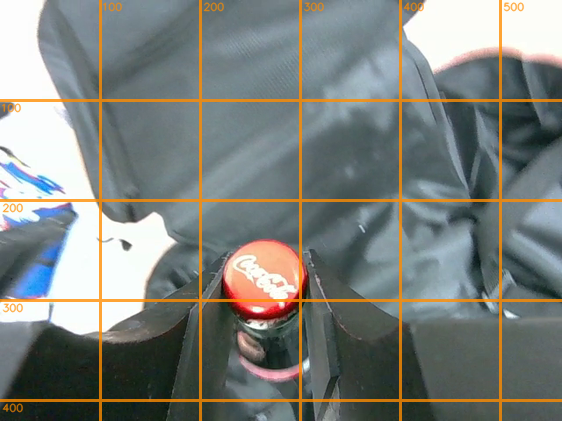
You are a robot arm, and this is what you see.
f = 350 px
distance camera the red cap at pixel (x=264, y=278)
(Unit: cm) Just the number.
10.9
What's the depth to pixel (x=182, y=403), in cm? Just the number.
5.7
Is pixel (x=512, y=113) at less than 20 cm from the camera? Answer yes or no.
No.
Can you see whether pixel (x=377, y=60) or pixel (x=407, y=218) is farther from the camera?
pixel (x=407, y=218)
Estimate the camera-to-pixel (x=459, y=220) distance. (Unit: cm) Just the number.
30.5
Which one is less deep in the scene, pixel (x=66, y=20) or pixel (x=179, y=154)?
pixel (x=179, y=154)
